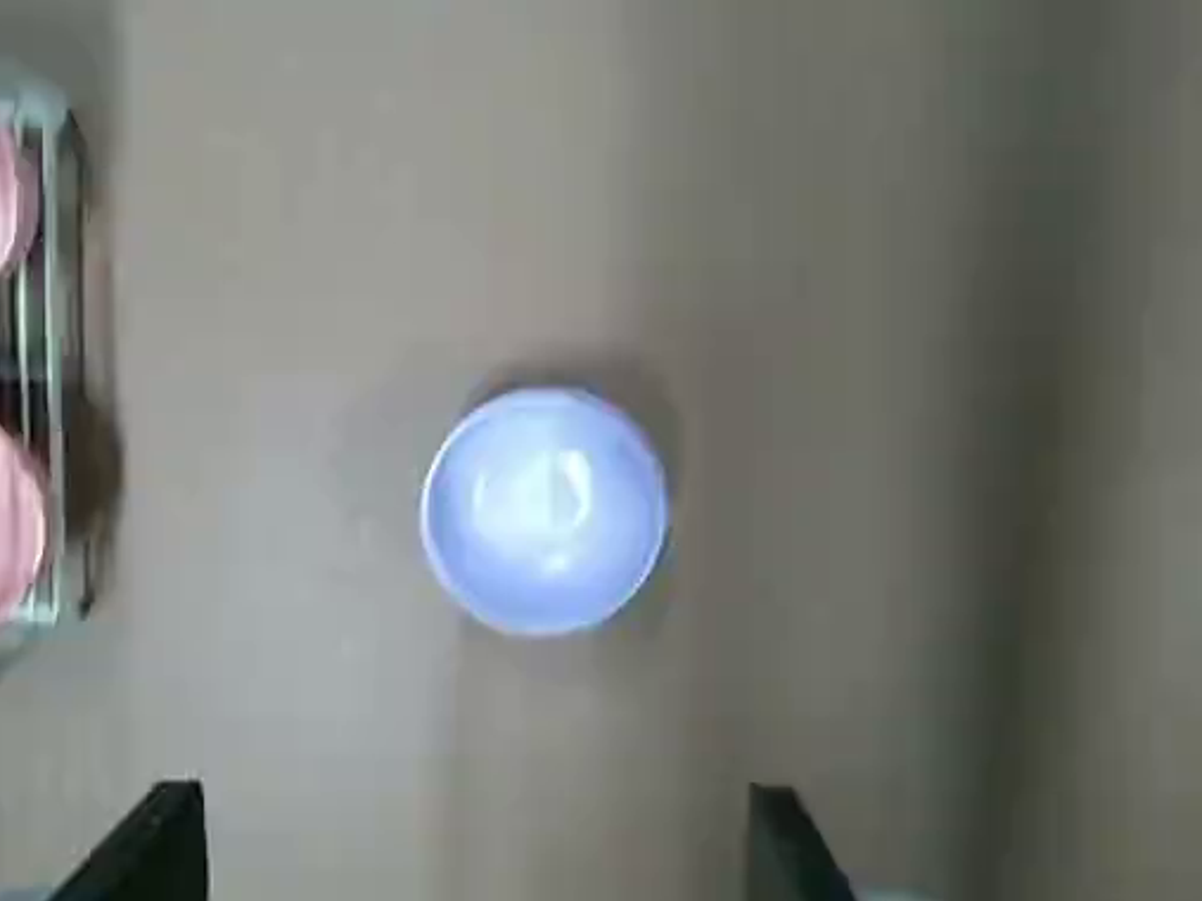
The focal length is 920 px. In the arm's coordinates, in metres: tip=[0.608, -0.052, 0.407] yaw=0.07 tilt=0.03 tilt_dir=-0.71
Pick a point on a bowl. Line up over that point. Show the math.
Bowl: at (544, 499)
Spot straight below the gripper: (515, 490)
Error right in the picture ≈ 0.018 m
Error up in the picture ≈ -0.005 m
Picture right, in the arm's axes = (cos(yaw), sin(yaw)) = (cos(0.07), sin(0.07)) = (0.998, 0.070)
Picture up, in the arm's axes = (-sin(yaw), cos(yaw)) = (-0.070, 0.998)
Move = error right × picture right + error up × picture up = 0.018 × (0.998, 0.070) + (-0.005) × (-0.070, 0.998) = (0.018, -0.004) m
New position = tip + move = (0.608, -0.052) + (0.018, -0.004) = (0.626, -0.056) m
Length of the move = √(0.018² + (-0.004)²) = 0.018 m
Already lined up (within 0.02 m)? 0.018 < 0.02, so yes
